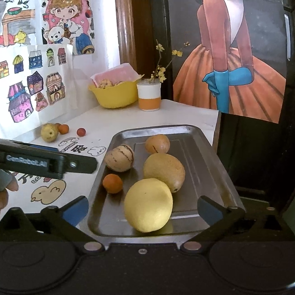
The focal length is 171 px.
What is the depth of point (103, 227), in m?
0.198
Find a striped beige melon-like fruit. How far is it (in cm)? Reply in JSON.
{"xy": [119, 158], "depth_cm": 27.3}
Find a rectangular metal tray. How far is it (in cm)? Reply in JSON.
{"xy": [206, 159], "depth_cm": 29.4}
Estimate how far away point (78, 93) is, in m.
0.592
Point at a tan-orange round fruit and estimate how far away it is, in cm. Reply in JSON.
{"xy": [157, 143], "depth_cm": 30.3}
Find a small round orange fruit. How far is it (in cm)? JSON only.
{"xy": [112, 183], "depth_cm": 24.1}
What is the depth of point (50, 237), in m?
0.055
